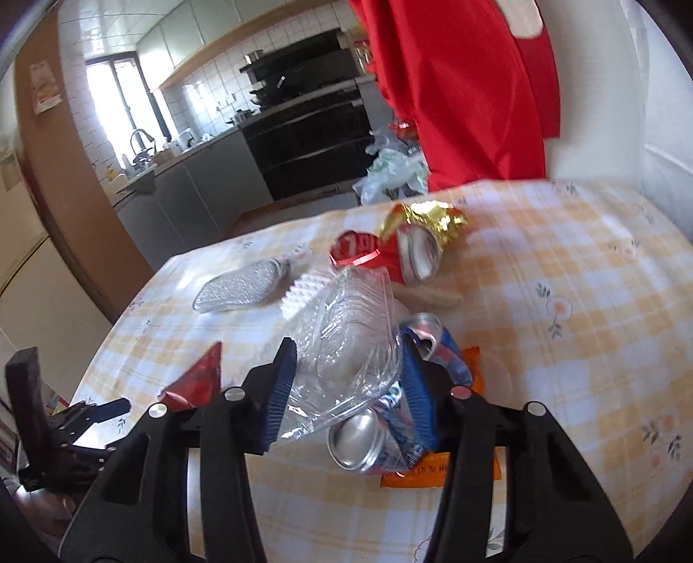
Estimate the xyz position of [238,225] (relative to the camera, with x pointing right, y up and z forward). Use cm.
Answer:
(-88.6, 42.1, 201.0)

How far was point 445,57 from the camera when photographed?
26.7 centimetres

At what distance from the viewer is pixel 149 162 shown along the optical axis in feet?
5.080

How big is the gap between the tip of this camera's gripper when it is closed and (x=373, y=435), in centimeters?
6.6

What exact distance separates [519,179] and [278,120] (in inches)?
67.25

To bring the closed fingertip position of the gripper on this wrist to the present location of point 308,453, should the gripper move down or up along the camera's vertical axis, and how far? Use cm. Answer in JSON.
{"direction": "down", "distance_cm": 10.3}

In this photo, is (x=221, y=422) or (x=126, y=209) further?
(x=126, y=209)

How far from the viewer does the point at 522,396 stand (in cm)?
15.5

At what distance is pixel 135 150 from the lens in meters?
1.464

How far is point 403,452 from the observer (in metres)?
0.136

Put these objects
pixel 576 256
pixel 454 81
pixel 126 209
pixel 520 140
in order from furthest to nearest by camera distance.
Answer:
1. pixel 126 209
2. pixel 520 140
3. pixel 454 81
4. pixel 576 256

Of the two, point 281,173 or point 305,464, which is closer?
point 305,464

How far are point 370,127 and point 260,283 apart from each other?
1596 mm

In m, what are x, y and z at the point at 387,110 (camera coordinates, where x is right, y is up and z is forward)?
(0.257, 1.055, 1.440)

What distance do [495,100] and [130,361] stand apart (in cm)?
73.3

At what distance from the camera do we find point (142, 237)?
3.714ft

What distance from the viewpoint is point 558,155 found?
1.056 ft

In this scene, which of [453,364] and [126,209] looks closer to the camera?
[453,364]

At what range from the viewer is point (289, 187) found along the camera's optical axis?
194.0 centimetres

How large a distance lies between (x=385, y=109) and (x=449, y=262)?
1554mm

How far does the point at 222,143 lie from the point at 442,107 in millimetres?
1916

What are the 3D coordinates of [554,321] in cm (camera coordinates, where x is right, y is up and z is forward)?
(18.9, -4.0, 18.8)

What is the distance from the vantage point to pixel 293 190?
1.955m

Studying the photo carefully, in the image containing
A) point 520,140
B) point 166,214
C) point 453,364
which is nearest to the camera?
point 453,364

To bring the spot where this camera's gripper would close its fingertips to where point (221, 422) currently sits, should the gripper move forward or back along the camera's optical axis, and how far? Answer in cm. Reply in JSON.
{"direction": "back", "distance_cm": 6.9}

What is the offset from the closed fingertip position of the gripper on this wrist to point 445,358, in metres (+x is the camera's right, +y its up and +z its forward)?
(0.064, -0.017, 0.033)

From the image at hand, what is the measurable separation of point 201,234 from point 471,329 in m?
1.810
